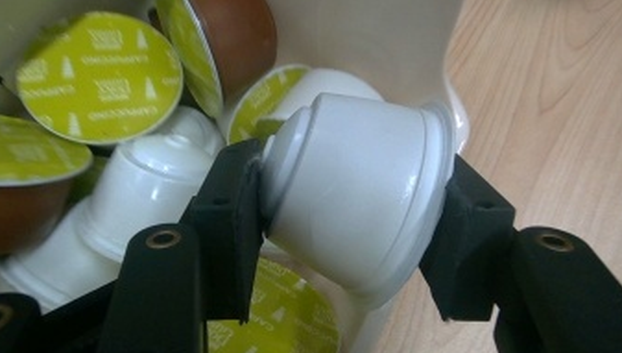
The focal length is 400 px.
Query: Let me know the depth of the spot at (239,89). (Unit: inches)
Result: around 5.6 inches
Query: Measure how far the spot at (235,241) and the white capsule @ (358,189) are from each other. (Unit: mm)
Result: around 25 millimeters
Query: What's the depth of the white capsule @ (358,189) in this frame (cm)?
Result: around 7.7 centimeters
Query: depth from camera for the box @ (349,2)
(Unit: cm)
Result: around 13.3 centimeters
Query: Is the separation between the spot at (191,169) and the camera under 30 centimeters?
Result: yes
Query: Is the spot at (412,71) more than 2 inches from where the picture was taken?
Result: yes
